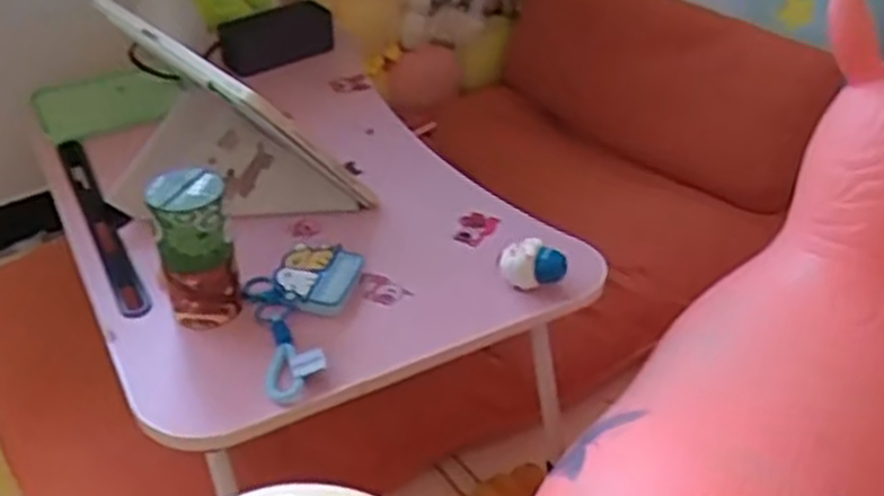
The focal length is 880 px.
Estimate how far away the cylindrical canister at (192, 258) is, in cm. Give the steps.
Edge pixels: (181, 169), (205, 329)
Physical size ≈ 12.2 cm
Size in the image = √((205 − 181)² + (329 − 169)²) = 162 px
Depth = focal length × physical size / size in the image = 880 × 12.2 / 162 = 66.3 cm
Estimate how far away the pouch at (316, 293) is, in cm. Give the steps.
Edge pixels: (337, 244), (277, 405)
Physical size ≈ 13.1 cm
Size in the image = √((337 − 277)² + (405 − 244)²) = 172 px
Depth = focal length × physical size / size in the image = 880 × 13.1 / 172 = 67.0 cm
